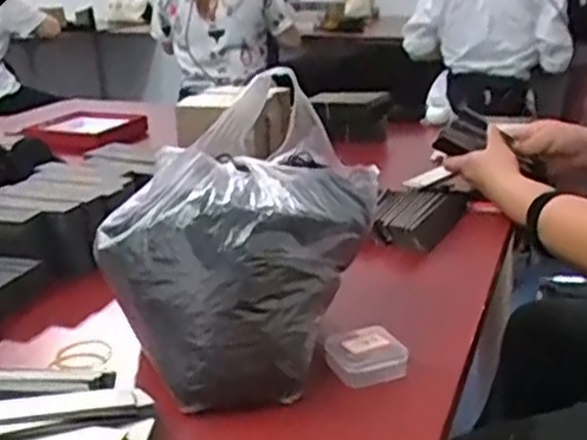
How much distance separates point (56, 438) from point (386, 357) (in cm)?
25.5

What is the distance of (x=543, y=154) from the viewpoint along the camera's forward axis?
127.5cm

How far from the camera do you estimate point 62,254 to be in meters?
0.82

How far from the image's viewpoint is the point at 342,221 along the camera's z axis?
0.64 metres

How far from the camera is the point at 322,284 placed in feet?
2.02

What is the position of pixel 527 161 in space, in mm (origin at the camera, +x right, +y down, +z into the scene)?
(367, -92, 1184)

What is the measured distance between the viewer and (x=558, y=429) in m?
0.92

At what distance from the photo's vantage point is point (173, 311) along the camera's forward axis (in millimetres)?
560

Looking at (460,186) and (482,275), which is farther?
(460,186)

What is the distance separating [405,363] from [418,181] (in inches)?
26.50

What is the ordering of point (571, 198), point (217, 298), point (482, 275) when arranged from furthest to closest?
point (571, 198)
point (482, 275)
point (217, 298)

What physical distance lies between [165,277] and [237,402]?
0.11 metres

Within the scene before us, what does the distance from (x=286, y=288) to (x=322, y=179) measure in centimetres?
11.0

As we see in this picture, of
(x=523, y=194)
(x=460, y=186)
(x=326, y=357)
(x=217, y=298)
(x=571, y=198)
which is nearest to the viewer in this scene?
(x=217, y=298)

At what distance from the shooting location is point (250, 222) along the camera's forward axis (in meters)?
0.56

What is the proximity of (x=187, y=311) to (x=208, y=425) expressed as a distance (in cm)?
8.7

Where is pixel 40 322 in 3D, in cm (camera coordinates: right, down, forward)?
(-25.9, 10.5, 79.4)

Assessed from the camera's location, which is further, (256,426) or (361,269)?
(361,269)

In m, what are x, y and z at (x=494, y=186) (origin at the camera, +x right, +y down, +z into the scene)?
(0.292, -0.049, 1.098)

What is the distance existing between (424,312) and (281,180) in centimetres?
24.8

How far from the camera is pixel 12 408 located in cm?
52.6

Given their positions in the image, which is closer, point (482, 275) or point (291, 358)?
point (291, 358)

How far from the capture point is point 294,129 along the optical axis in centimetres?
78.6
